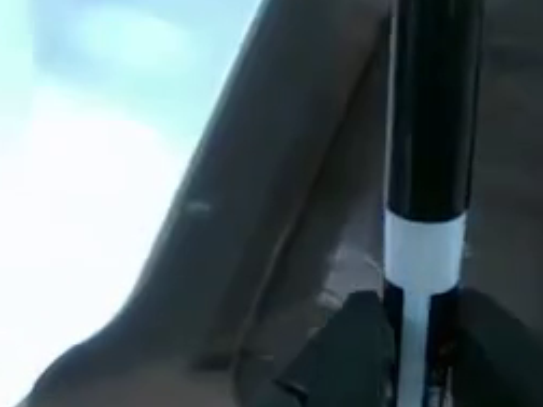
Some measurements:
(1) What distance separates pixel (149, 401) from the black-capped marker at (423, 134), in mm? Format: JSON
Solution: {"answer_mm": 150}
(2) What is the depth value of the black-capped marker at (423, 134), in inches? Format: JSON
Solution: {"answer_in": 3.3}
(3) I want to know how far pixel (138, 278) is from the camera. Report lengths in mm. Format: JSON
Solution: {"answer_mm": 202}
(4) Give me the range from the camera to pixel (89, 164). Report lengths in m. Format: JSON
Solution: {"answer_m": 0.294}
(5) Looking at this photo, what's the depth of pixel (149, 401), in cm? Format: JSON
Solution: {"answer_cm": 20.9}
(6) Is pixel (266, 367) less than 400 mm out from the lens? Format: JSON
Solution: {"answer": true}
